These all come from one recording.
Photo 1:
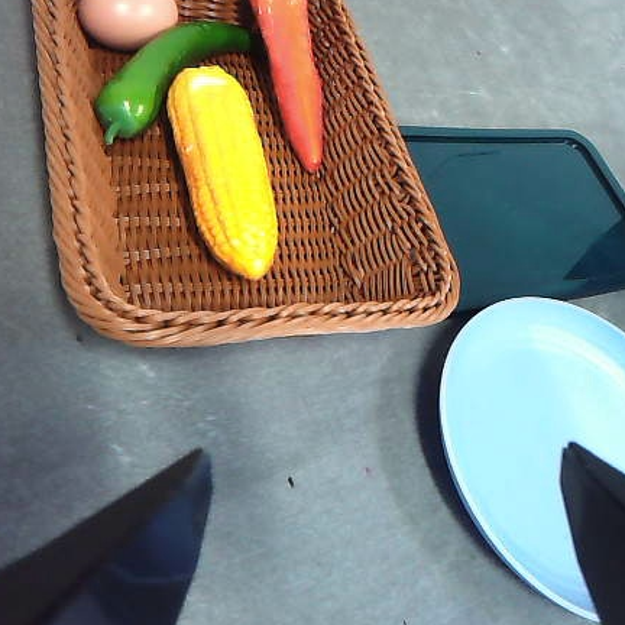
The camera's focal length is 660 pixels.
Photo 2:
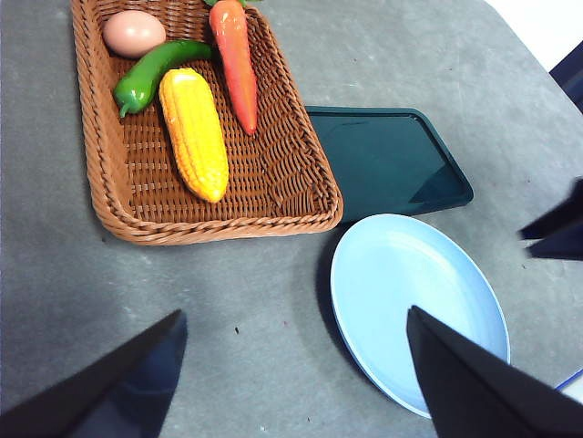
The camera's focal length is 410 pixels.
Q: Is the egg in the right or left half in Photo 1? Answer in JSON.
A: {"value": "left"}
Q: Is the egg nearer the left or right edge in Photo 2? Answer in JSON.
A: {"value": "left"}
